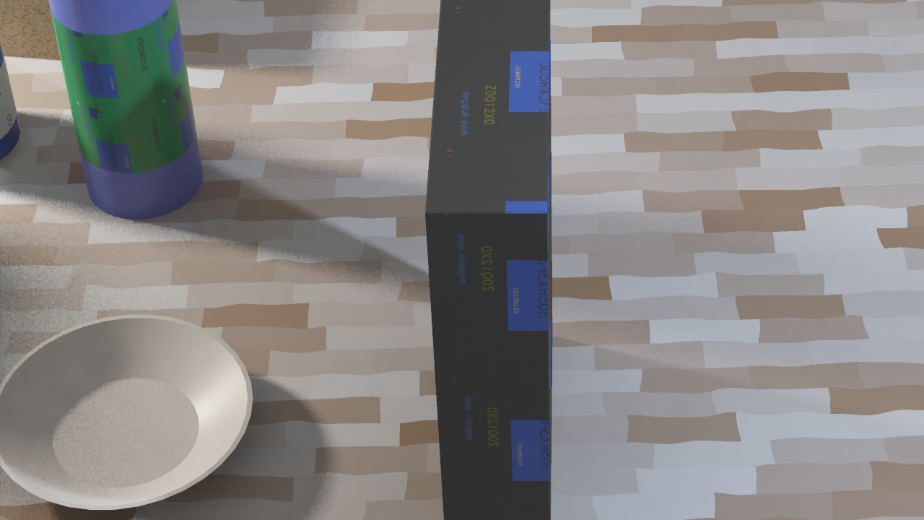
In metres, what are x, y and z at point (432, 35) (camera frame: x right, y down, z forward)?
(-0.021, -0.159, 1.528)

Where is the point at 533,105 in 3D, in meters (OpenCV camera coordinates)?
(0.034, -0.074, 1.038)

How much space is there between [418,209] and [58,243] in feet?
0.758

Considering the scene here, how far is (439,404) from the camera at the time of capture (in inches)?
42.31

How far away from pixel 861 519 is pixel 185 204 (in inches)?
19.15

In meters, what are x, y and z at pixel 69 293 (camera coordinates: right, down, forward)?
(-0.245, 0.021, 1.351)

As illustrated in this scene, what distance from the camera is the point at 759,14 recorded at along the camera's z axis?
5.029 feet

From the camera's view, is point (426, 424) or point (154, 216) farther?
point (154, 216)

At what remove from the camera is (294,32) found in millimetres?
1535

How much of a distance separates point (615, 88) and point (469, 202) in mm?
508

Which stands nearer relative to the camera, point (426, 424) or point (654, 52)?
point (426, 424)

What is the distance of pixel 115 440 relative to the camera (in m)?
1.255

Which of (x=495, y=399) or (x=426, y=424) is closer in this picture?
(x=495, y=399)

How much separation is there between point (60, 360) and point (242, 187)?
0.195 meters

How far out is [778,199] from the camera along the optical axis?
4.565ft

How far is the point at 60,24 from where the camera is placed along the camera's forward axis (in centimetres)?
130.6

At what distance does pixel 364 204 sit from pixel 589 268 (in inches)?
6.17

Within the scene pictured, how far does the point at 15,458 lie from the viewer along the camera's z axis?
48.33 inches

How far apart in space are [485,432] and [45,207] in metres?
0.445

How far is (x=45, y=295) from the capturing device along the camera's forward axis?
1350 millimetres

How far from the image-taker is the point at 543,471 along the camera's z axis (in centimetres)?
110.7

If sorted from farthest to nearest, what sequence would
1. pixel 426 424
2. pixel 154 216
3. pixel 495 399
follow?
pixel 154 216, pixel 426 424, pixel 495 399

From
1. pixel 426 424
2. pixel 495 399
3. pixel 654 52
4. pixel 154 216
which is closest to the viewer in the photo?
pixel 495 399
